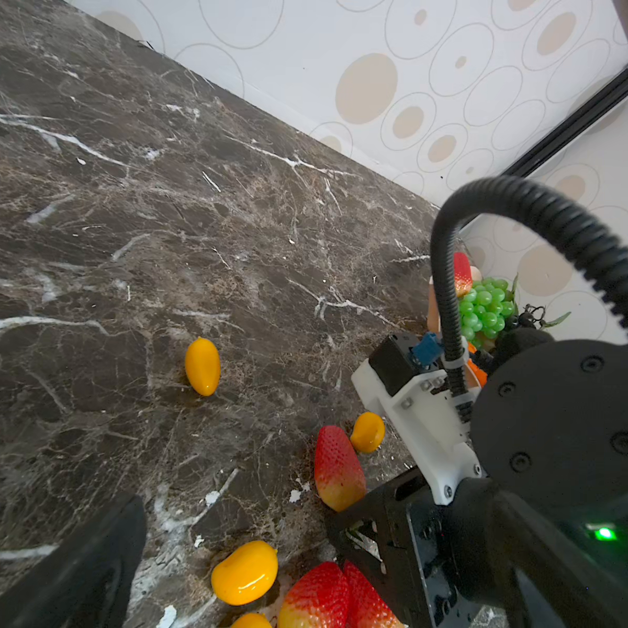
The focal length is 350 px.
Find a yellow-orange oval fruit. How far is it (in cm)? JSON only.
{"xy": [244, 574], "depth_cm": 19.9}
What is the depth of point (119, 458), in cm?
20.5
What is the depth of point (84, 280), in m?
0.243
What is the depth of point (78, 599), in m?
0.070
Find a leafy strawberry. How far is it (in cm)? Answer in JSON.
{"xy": [314, 607], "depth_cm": 20.1}
